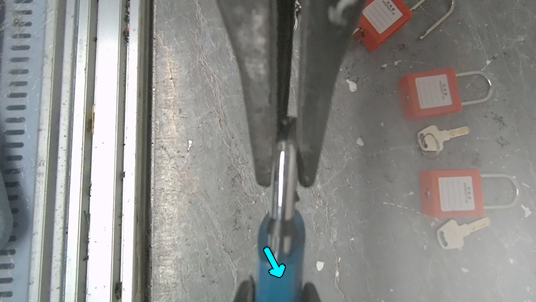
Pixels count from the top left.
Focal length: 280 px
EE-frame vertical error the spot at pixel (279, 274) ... Up 0.026 m.
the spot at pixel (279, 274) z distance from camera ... 0.071 m.
